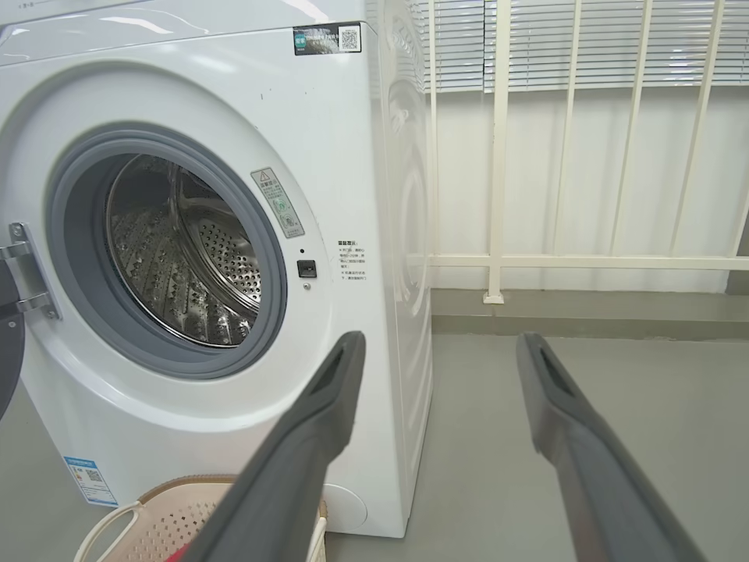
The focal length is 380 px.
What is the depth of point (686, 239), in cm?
122.7
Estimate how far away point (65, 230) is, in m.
0.479
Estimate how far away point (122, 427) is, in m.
0.563
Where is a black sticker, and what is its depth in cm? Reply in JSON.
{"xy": [326, 40], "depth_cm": 35.7}
